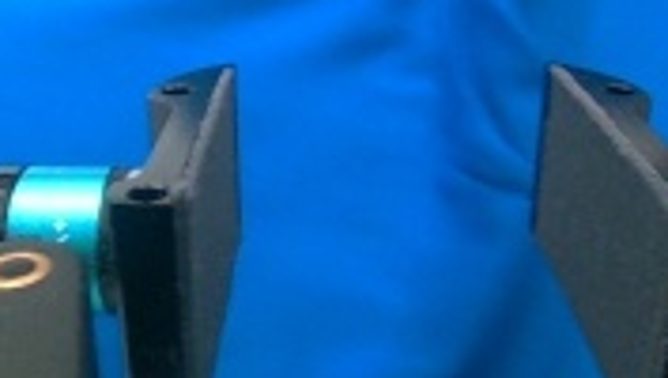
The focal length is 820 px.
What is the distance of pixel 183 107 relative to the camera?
0.321ft

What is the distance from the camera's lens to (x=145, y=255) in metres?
0.081

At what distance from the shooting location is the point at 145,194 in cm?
8.1

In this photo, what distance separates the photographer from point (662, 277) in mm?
81

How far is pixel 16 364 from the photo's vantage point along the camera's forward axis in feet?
0.202

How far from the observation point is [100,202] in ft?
0.276

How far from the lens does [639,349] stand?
87mm

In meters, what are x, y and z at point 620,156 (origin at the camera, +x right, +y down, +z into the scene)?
(0.031, -0.004, 0.089)

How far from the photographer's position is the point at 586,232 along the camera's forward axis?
100 millimetres

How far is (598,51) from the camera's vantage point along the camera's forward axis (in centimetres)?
18.5
